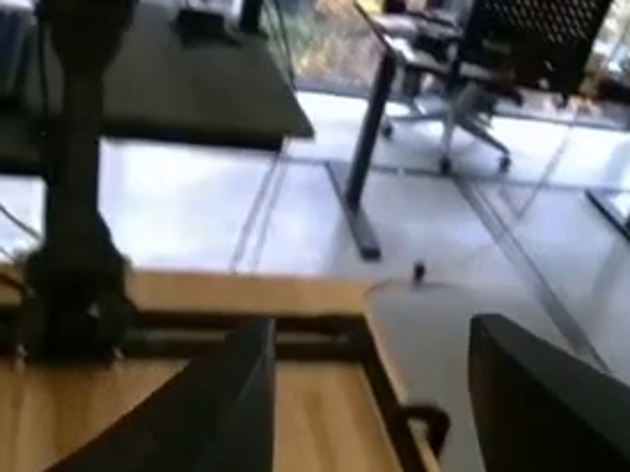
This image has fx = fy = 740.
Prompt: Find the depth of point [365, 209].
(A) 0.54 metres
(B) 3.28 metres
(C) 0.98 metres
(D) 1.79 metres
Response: B

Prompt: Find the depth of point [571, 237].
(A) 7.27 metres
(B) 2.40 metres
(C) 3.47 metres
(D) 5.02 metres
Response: C

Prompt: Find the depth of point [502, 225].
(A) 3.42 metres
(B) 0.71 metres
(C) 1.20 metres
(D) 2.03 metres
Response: A

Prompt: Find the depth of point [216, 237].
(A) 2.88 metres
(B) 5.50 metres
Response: A

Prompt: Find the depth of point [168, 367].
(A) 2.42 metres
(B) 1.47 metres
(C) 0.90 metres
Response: C

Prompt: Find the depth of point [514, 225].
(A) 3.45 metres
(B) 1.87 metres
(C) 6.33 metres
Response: A

